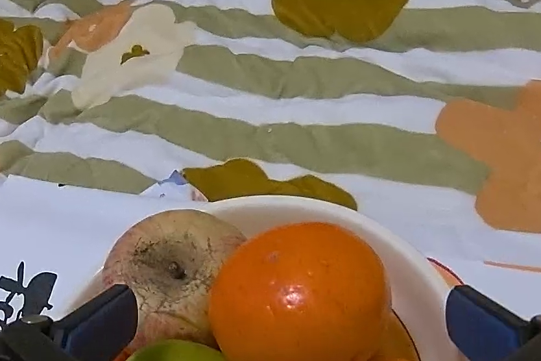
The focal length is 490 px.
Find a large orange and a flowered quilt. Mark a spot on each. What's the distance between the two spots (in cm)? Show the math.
Large orange: at (299, 304), depth ≈ 12.0 cm
Flowered quilt: at (537, 81), depth ≈ 53.9 cm
Gap in the image plane ≈ 34.4 cm
Depth gap = 53.9 - 12.0 = 41.9 cm
Total distance = √(gap in the image plane² + depth gap²) = √(34.4² + 41.9²) = 54.2 cm
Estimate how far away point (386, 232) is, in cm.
20.9
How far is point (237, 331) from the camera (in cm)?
12.7
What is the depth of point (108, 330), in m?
0.11
